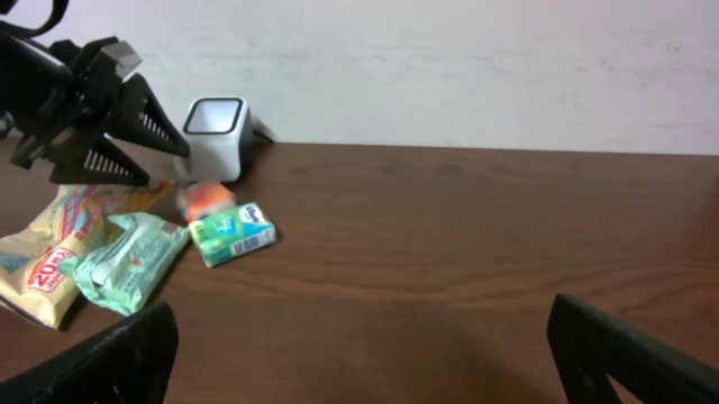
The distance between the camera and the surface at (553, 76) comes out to 53 cm.
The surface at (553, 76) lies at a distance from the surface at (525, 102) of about 5 cm.
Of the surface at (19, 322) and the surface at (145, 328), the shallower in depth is the surface at (145, 328).
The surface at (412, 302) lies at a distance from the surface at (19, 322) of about 33 cm.
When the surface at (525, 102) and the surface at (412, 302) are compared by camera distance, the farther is the surface at (525, 102).
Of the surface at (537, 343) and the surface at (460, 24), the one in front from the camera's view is the surface at (537, 343).
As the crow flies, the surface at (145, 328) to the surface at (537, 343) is 28 cm.
